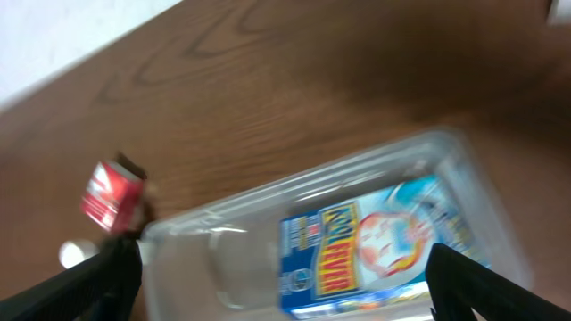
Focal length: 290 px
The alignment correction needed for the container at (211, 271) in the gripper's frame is 97 mm to the left and 223 mm down.
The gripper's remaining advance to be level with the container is 214 mm.
